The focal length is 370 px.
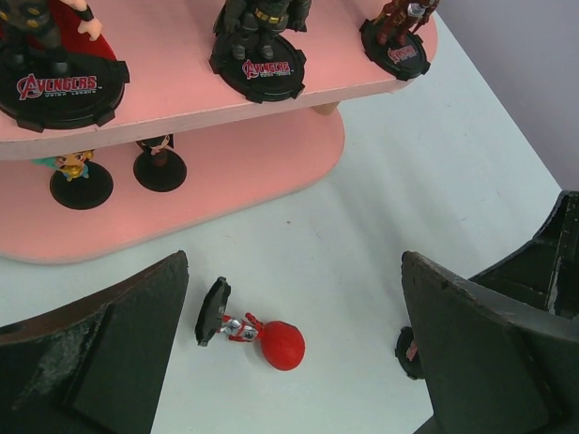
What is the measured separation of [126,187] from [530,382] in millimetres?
329

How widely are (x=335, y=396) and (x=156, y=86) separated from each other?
309mm

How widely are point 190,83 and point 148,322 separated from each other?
0.130m

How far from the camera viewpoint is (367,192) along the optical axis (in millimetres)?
465

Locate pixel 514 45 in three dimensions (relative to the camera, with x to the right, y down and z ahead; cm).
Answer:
(43.6, -33.2, 69.3)

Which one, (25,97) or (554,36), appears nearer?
(25,97)

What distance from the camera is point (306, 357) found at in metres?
0.353

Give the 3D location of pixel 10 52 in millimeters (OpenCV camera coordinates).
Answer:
(-115, -68, 153)

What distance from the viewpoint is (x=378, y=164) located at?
49.2 centimetres

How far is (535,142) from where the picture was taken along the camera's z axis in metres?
0.710

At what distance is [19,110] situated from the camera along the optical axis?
15.1cm

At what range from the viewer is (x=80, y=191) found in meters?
0.309

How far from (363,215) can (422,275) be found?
33.1 cm

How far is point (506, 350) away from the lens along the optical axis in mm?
73

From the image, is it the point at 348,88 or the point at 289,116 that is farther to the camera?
the point at 289,116

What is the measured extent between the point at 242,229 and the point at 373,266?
15.9 centimetres

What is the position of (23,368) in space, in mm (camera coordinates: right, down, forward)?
(-45, 26, 62)

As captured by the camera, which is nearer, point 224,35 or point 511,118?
point 224,35

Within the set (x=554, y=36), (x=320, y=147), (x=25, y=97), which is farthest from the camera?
(x=554, y=36)

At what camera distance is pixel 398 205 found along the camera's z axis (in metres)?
0.475

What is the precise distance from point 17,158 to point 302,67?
0.155 m

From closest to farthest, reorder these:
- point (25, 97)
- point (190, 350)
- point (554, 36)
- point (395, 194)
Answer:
point (25, 97)
point (190, 350)
point (395, 194)
point (554, 36)

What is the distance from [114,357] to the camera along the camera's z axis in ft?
0.299
